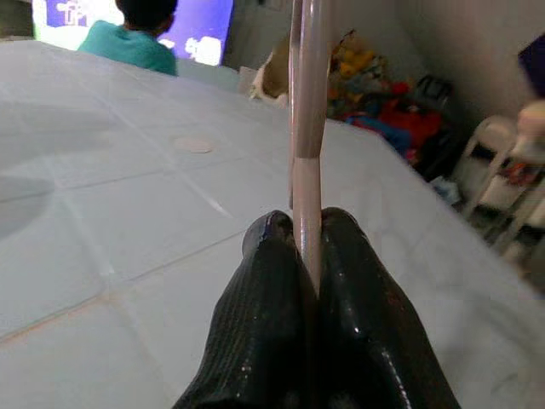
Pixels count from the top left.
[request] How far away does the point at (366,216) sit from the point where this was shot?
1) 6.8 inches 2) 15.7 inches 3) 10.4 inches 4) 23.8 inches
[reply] 2)
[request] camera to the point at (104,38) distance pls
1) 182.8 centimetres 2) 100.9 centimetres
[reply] 2)
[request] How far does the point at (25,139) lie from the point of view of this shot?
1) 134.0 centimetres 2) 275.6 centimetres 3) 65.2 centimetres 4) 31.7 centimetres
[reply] 4)
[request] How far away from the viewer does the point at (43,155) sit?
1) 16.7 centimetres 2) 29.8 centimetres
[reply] 2)
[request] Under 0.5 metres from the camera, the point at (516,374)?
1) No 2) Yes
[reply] 2)
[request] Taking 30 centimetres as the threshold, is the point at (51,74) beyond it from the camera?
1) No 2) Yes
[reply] 2)
